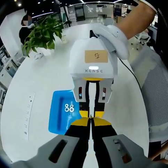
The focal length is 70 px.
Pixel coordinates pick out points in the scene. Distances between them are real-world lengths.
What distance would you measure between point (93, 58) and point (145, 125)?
12.64 inches

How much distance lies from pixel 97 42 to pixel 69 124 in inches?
11.12

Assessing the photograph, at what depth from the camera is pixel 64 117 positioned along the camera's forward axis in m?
0.273

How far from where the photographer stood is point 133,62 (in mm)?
342

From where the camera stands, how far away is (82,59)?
7.9 centimetres

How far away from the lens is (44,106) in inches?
12.58

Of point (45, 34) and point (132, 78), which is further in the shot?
point (45, 34)

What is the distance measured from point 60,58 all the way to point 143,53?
1.798 ft

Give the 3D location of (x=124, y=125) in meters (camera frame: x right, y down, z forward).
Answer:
(0.148, 0.154, 0.213)

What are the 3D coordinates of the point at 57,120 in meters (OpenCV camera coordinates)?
(-0.113, 0.149, 0.264)

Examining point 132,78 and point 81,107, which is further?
point 132,78

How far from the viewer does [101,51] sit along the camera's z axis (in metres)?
0.076

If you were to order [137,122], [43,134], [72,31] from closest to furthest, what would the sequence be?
1. [137,122]
2. [43,134]
3. [72,31]

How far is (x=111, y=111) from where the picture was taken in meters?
0.256

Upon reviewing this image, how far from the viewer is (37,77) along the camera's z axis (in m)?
0.449

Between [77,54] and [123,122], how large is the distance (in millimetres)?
273

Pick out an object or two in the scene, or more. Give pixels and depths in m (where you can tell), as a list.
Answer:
- container (58,117): 0.274 m
- tweezers (90,115)

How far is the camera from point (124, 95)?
0.911 feet
